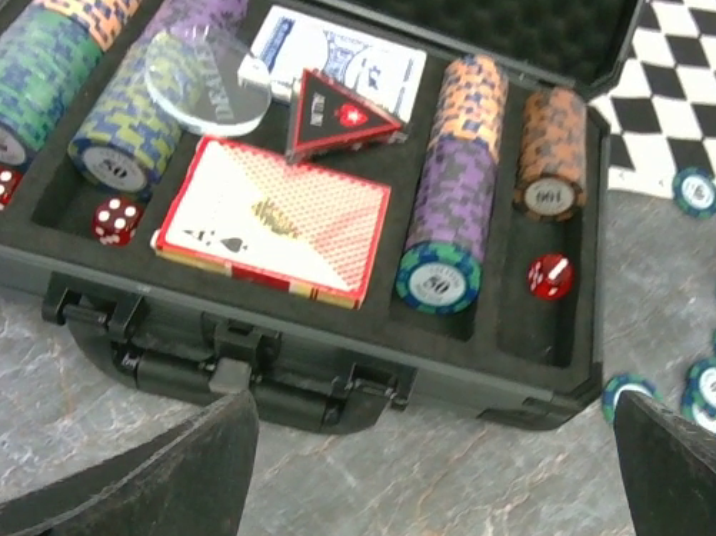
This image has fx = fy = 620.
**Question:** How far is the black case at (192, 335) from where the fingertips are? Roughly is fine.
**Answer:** Approximately 17 cm.

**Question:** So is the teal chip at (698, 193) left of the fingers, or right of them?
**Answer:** Right.

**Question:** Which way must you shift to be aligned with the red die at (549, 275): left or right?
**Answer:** Right.

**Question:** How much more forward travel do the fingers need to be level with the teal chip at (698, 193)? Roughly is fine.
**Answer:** Approximately 28 cm.

